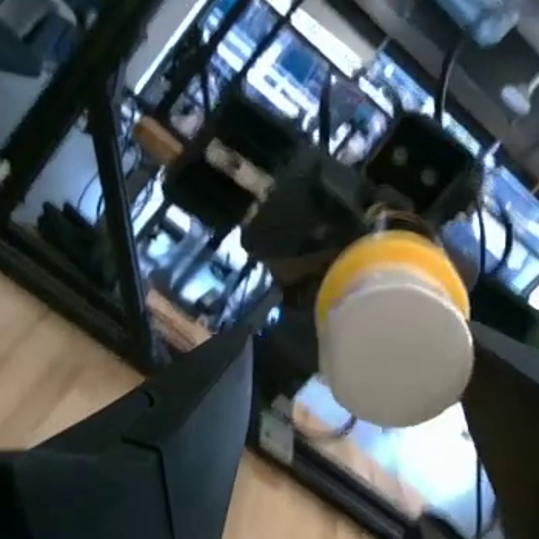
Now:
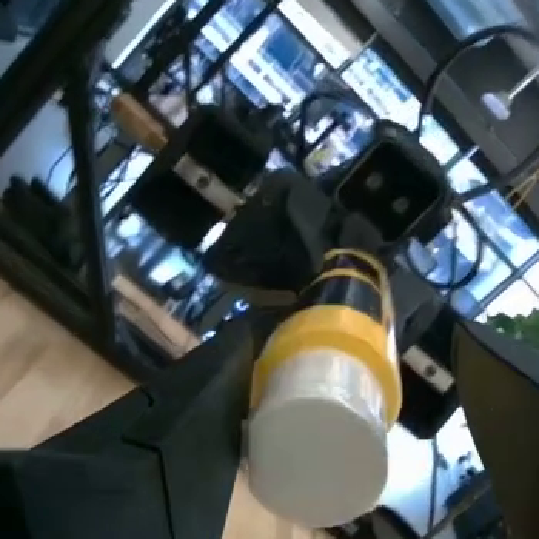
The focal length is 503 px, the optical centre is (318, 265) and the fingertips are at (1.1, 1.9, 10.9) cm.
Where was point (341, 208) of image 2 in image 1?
[369, 184]
